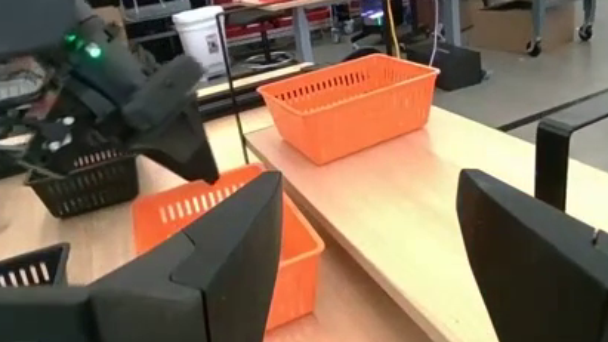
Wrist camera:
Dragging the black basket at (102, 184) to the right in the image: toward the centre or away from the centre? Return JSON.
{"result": "toward the centre"}
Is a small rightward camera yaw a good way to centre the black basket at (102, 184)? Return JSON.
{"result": "no"}
